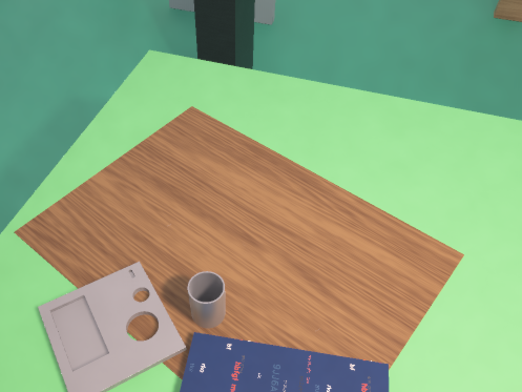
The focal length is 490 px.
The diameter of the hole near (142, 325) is 4 cm.
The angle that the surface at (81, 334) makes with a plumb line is 90 deg.
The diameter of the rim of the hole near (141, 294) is 2 cm.
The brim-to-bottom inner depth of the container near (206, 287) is 6 cm.
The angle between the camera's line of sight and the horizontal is 48 deg.
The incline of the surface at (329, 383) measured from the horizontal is 0 deg.
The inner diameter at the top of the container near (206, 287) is 4 cm.
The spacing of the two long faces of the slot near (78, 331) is 5 cm.
